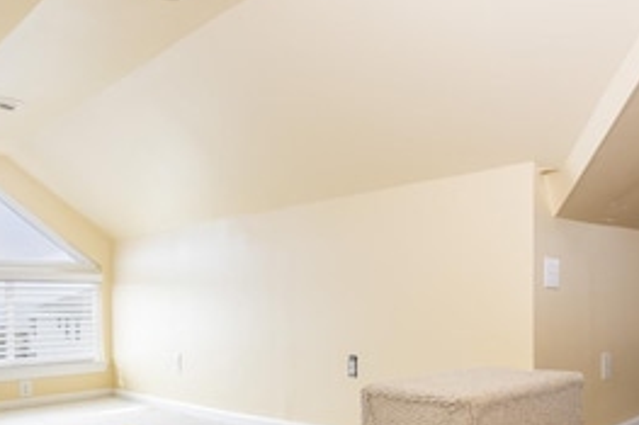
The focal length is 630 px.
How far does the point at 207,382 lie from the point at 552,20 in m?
3.20

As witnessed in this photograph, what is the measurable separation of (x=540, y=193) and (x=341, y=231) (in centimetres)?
114

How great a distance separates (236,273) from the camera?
165 inches

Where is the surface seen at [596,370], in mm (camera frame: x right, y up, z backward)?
(1380, -793, -2979)

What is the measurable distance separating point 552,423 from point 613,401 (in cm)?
125

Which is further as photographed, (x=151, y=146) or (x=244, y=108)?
(x=151, y=146)

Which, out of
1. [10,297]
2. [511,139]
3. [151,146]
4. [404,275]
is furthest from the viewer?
[10,297]

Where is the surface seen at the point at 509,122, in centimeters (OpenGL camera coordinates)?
(78, 35, -263)

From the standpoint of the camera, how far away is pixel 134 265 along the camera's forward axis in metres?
5.18

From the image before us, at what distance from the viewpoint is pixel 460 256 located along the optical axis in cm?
298

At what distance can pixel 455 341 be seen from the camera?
2942mm

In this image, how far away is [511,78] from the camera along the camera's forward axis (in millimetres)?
2430

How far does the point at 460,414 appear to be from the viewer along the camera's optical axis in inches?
69.8

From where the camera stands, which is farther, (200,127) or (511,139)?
(200,127)

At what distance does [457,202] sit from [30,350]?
3.67 metres

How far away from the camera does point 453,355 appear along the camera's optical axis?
9.65ft

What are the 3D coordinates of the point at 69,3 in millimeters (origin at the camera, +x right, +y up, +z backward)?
(-867, 705, -2412)

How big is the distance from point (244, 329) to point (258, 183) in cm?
99

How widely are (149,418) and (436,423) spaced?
9.68ft

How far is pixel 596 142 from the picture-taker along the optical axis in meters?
2.49

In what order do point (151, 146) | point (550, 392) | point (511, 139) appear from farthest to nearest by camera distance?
point (151, 146)
point (511, 139)
point (550, 392)

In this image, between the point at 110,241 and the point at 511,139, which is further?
the point at 110,241

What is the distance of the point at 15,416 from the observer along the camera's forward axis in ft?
14.4
